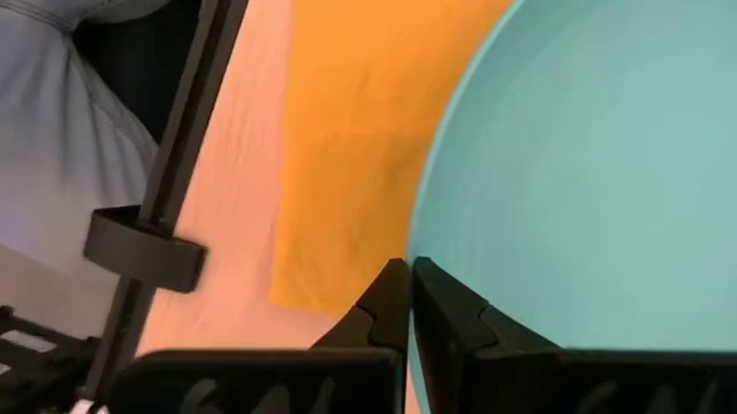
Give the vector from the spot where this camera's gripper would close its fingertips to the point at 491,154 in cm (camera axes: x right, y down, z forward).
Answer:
(3.0, -3.7, 1.5)

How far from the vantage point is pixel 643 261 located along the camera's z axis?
14.0cm

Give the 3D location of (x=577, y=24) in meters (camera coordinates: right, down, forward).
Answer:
(0.067, -0.060, 0.119)

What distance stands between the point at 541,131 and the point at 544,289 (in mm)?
56

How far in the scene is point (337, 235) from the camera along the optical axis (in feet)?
0.592

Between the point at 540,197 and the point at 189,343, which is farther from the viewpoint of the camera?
the point at 189,343

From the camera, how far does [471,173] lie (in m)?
0.123

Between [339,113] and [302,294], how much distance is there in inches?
3.55

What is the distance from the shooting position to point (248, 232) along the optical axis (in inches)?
7.31

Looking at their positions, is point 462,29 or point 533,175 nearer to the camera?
point 533,175

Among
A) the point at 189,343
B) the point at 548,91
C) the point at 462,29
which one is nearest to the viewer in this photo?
the point at 548,91

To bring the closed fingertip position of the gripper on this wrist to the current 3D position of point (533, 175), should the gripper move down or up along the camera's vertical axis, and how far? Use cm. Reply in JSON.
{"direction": "up", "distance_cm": 3.1}

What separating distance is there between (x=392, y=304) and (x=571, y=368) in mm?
43

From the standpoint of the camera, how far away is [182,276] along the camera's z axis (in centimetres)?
18.4

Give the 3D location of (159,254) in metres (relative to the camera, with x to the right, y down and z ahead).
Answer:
(-0.102, 0.022, 0.181)

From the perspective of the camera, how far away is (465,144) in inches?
4.70

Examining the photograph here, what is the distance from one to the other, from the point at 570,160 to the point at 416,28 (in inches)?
3.58

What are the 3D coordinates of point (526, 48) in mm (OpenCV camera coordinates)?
(49, -51, 117)

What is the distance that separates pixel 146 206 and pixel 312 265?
8.8 cm

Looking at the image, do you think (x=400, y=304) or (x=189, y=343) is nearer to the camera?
(x=400, y=304)

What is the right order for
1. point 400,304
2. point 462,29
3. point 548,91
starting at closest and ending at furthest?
point 400,304
point 548,91
point 462,29

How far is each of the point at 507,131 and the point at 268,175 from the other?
11.2 cm

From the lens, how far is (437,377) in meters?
0.077

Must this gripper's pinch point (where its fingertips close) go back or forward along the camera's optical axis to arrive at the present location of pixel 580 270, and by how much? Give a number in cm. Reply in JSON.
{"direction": "forward", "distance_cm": 2.7}

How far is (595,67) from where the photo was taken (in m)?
0.125

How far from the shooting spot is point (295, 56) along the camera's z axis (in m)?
0.177

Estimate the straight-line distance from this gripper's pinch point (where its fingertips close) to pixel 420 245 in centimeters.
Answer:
1.3
